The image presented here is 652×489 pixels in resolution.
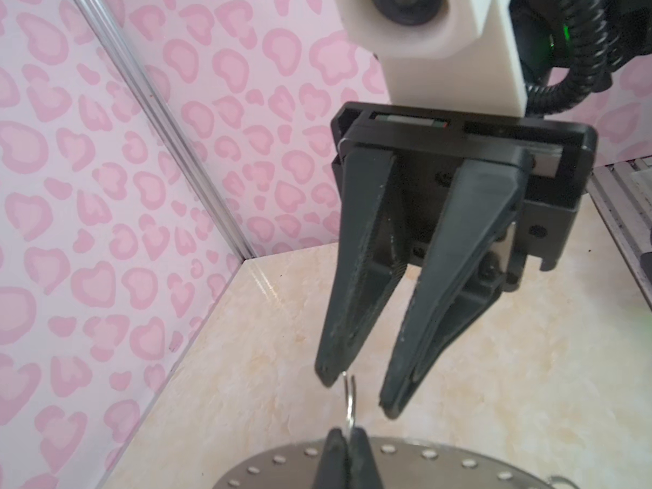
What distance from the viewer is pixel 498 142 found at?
12.4 cm

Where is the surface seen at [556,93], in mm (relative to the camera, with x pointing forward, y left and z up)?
(129, -85, 52)

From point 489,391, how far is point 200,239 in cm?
64.1

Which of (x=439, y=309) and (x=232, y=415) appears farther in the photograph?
(x=232, y=415)

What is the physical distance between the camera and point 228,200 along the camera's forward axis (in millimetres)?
857

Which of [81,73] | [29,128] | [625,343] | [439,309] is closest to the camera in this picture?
[439,309]

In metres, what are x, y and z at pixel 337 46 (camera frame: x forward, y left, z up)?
(0.611, -0.021, 0.313)

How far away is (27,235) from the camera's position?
0.536 metres

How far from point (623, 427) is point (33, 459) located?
2.265 ft

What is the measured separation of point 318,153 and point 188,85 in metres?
0.279

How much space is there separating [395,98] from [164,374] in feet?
2.268

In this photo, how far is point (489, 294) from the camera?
5.60 inches

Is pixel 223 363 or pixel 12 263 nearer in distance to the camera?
pixel 12 263

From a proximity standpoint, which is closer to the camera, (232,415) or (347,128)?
(347,128)

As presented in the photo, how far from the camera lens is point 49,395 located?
0.528 m

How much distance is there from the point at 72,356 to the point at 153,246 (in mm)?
217

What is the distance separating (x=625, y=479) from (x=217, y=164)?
792 millimetres

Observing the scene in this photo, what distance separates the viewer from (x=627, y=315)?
0.394m

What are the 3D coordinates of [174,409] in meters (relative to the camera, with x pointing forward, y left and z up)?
(0.592, 0.240, -0.245)

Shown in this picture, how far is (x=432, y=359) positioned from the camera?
0.127 m

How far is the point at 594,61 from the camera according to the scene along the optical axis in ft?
0.373

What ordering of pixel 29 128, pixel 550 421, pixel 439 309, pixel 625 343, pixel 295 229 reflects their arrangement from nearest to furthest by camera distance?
pixel 439 309 < pixel 550 421 < pixel 625 343 < pixel 29 128 < pixel 295 229

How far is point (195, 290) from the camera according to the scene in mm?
779
